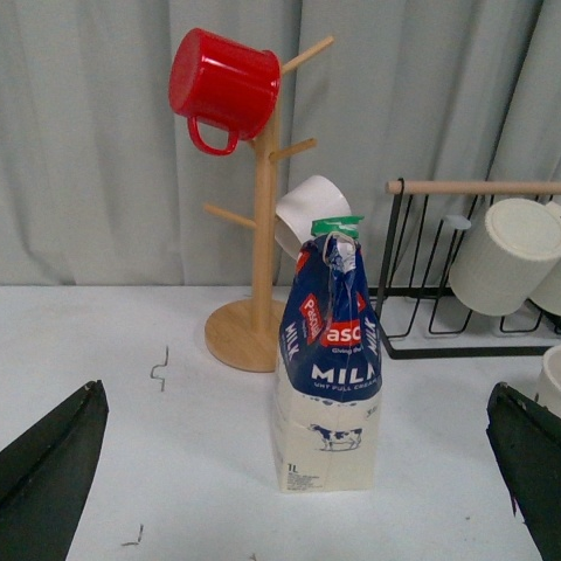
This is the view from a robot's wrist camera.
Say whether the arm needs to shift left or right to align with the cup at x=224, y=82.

Left

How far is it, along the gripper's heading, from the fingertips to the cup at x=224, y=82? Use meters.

~0.311 meters

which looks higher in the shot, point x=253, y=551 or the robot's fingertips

The robot's fingertips

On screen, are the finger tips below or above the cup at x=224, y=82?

Below

